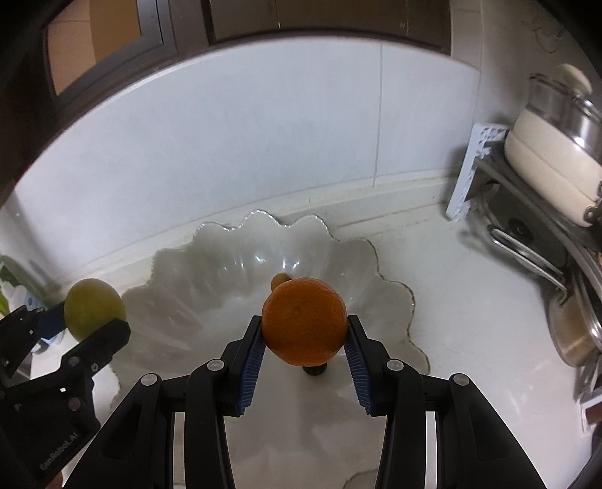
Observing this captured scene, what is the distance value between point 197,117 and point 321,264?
7.79 inches

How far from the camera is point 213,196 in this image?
25.3 centimetres

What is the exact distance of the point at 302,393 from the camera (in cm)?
18.5

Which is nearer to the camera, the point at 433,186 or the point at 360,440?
the point at 360,440

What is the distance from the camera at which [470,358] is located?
18.8cm

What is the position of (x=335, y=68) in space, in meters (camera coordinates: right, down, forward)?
(0.031, -0.192, 0.175)

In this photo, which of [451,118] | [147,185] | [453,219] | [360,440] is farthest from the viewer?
[453,219]

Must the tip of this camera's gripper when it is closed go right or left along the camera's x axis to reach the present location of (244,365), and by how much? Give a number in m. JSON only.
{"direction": "left", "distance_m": 0.023}

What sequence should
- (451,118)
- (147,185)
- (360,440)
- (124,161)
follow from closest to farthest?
(360,440), (124,161), (147,185), (451,118)

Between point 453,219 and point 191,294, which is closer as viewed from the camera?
point 191,294

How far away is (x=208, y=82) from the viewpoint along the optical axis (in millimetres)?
156

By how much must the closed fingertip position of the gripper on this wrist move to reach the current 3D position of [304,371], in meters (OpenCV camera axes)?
(-0.001, 0.068, 0.069)

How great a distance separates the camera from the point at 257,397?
7.29 inches

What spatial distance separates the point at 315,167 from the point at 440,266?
0.672ft

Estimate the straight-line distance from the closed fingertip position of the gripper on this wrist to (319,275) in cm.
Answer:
11.3

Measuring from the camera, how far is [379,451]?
14.5 cm

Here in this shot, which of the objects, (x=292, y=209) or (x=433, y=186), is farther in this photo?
(x=433, y=186)

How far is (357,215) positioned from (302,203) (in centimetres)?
8.3

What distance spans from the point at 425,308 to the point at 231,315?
8.60 inches

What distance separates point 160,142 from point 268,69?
13.0cm

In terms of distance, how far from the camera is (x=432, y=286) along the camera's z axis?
0.829 feet

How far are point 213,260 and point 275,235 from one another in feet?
0.249

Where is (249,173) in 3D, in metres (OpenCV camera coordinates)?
(-0.063, -0.097, 0.246)

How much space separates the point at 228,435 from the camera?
0.158m

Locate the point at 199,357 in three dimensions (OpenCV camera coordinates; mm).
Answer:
(-111, 104, 211)

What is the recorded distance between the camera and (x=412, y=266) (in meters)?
0.274

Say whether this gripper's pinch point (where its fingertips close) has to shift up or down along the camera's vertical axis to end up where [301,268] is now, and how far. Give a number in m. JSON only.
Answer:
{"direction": "up", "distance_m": 0.027}
